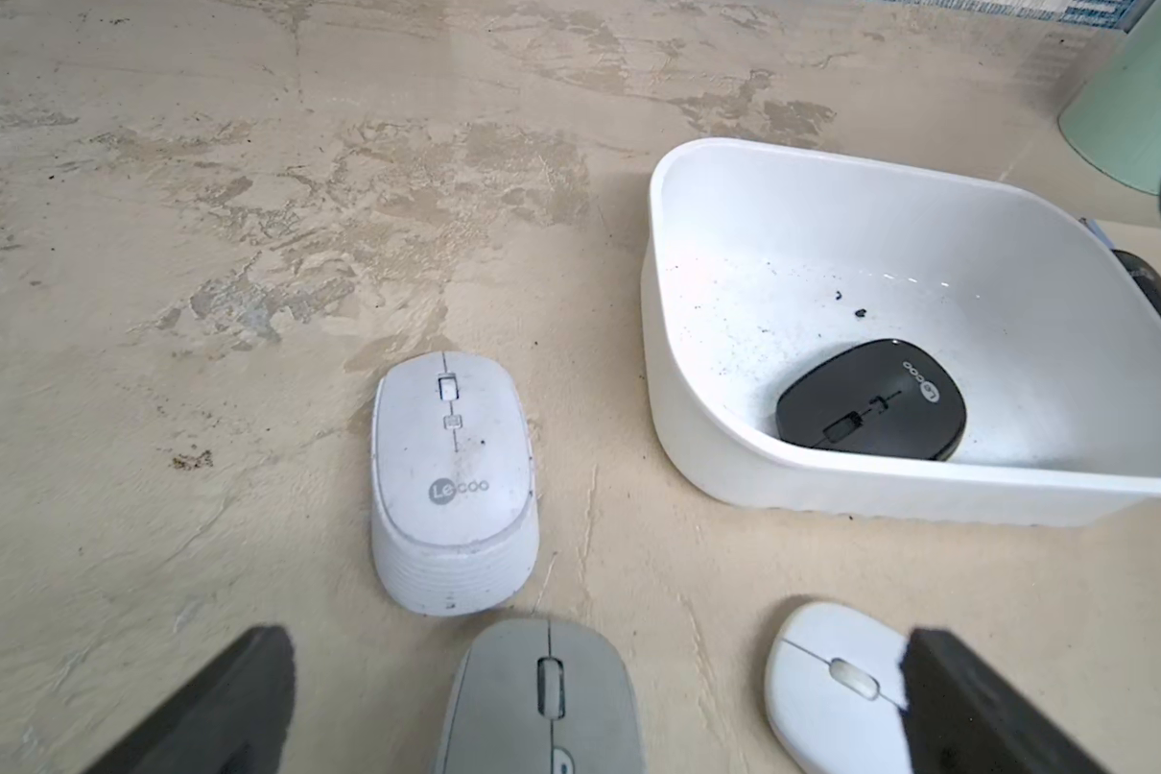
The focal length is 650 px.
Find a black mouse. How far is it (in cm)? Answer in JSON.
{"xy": [880, 400], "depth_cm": 27.3}
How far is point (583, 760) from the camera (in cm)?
17.7
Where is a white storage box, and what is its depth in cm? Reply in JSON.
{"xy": [791, 241], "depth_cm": 34.8}
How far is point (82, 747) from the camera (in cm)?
18.0
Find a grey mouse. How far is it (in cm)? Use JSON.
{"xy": [541, 769], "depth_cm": 17.2}
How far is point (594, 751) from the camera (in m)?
0.179
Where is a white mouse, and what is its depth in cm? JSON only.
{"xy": [452, 441], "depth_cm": 22.9}
